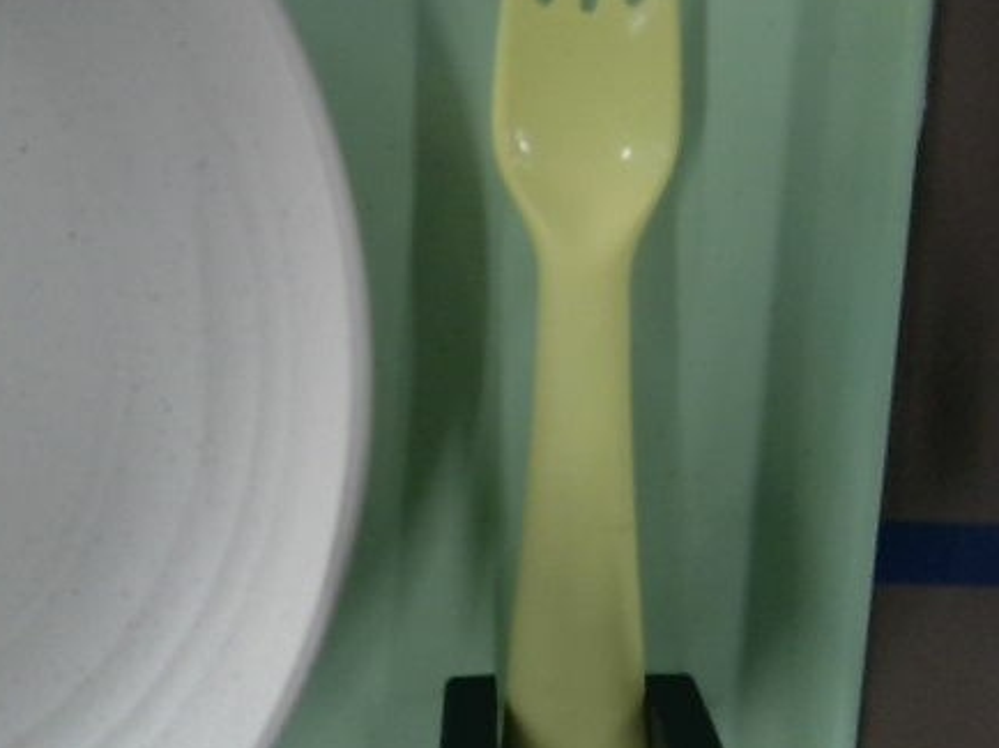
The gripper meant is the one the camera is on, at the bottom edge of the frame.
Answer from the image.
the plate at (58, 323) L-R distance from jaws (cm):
left by 7.5
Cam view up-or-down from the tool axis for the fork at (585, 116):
up
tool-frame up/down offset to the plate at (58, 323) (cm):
up by 6.3
